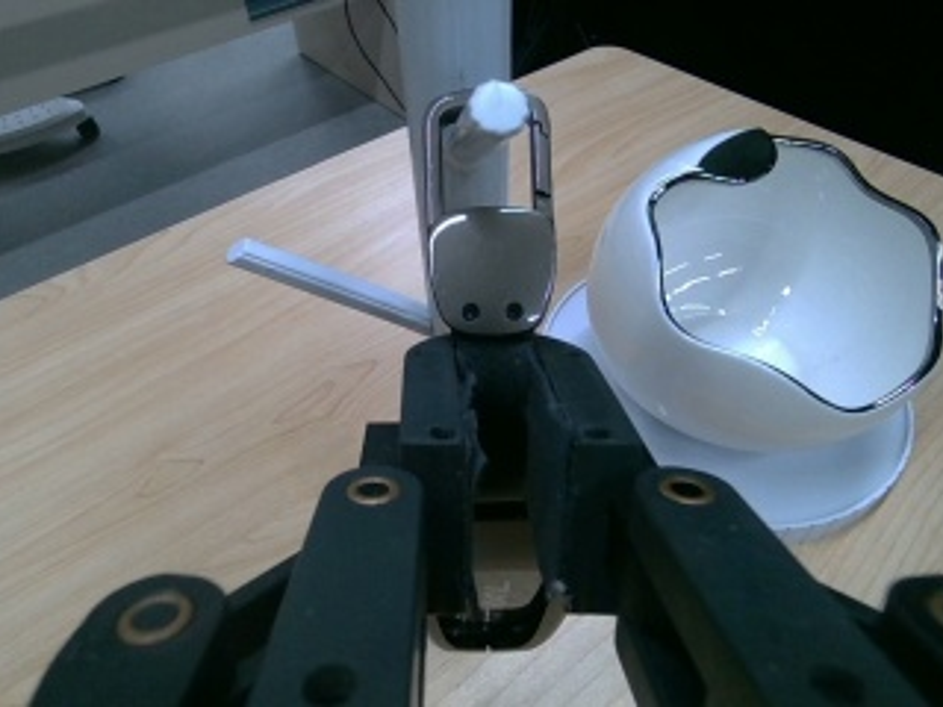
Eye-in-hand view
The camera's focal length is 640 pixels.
Question: Measure the width of the bowl at (770, 296) from the image.
Answer: 12.4 cm

Question: please estimate depth for the bowl at (770, 296)
Answer: 30.1 cm

